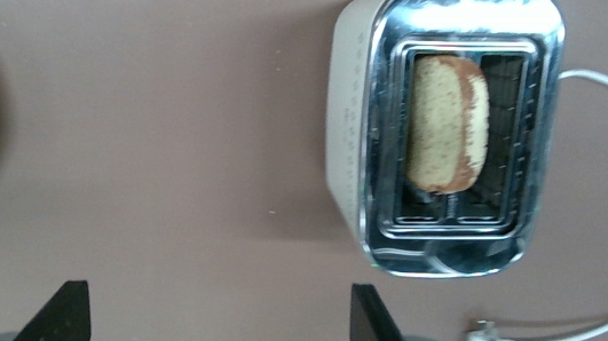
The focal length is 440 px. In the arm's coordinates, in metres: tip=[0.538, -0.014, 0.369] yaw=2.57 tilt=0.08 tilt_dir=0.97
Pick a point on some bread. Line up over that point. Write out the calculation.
Bread: pixel (450, 102)
Where the gripper would land: (242, 121)
Offset right in the image ≈ 0.154 m
Offset up in the image ≈ 0.048 m
Image right, in the arm's axes = (cos(yaw), sin(yaw)) = (cos(2.57), sin(2.57)) = (-0.841, 0.541)
Image up, in the arm's axes = (-sin(yaw), cos(yaw)) = (-0.541, -0.841)
Move = offset right × image right + offset up × image up = 0.154 × (-0.841, 0.541) + 0.048 × (-0.541, -0.841) = (-0.155, 0.043) m
Goal = tip + move = (0.538, -0.014) + (-0.155, 0.043) = (0.383, 0.029) m
Length of the move = √((-0.155)² + 0.043²) = 0.161 m
Lined up before the move (within 0.02 m)? 0.161 ≥ 0.02, so no
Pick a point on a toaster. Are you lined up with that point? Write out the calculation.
Toaster: pixel (498, 22)
Where the gripper would land: (242, 121)
Offset right in the image ≈ 0.197 m
Offset up in the image ≈ 0.105 m
Image right, in the arm's axes = (cos(yaw), sin(yaw)) = (cos(2.57), sin(2.57)) = (-0.841, 0.541)
Image up, in the arm's axes = (-sin(yaw), cos(yaw)) = (-0.541, -0.841)
Move = offset right × image right + offset up × image up = 0.197 × (-0.841, 0.541) + 0.105 × (-0.541, -0.841) = (-0.222, 0.018) m
Goal = tip + move = (0.538, -0.014) + (-0.222, 0.018) = (0.316, 0.004) m
Length of the move = √((-0.222)² + 0.018²) = 0.223 m
Lined up (within 0.02 m)? 0.223 ≥ 0.02, so no
